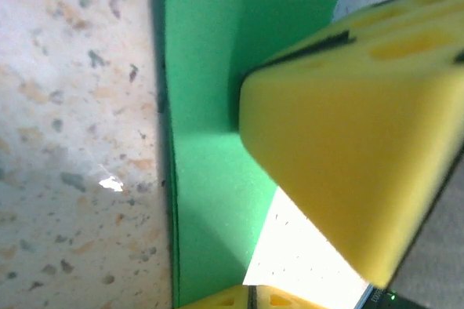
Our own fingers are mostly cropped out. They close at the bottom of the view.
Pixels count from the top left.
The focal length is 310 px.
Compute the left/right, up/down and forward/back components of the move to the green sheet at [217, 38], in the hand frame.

For the jaws to reach the green sheet, they need to travel 0.7cm left, 7.2cm up and 0.6cm back.

